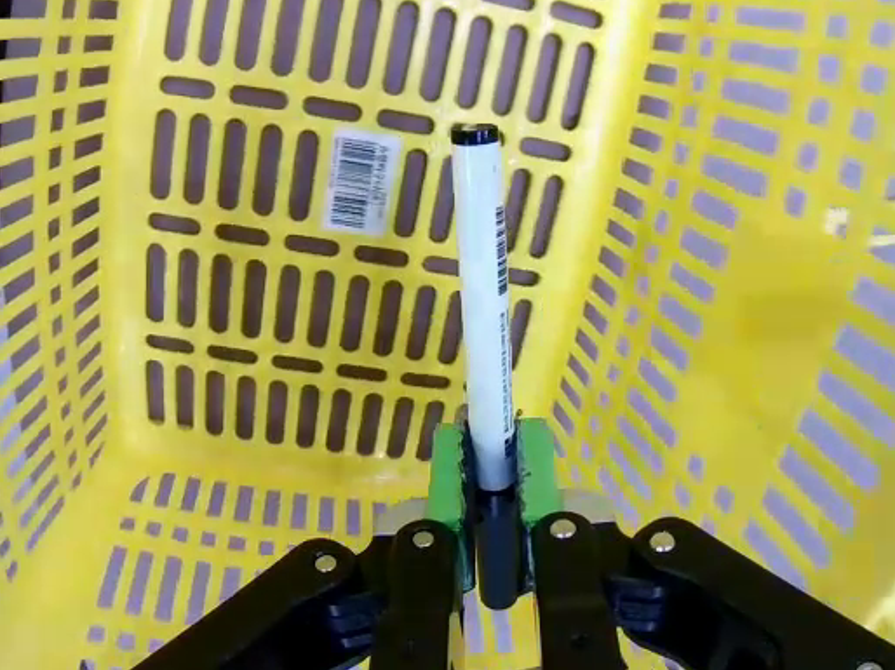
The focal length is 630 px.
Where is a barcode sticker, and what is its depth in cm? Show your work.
Position in the image: (363, 180)
Edge pixels: (352, 231), (369, 132)
Size in the image = sqrt((369 - 352)^2 + (231 - 132)^2) = 100 px
Physical size: about 3.9 cm
Distance from the camera = focal length * physical size / size in the image = 630 * 3.9 / 100 = 24.6 cm
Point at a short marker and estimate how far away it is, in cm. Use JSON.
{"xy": [484, 288], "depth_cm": 12.4}
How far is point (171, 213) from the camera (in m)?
0.229
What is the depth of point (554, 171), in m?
0.243
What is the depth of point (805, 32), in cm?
14.4
